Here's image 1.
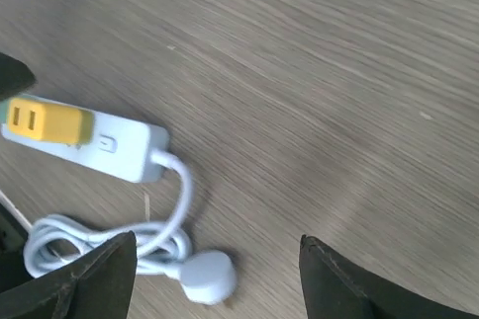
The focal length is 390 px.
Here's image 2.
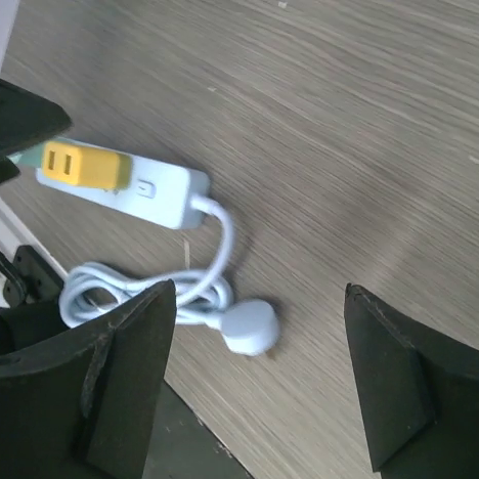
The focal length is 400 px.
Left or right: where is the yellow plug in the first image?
left
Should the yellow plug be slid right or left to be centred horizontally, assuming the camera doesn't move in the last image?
right
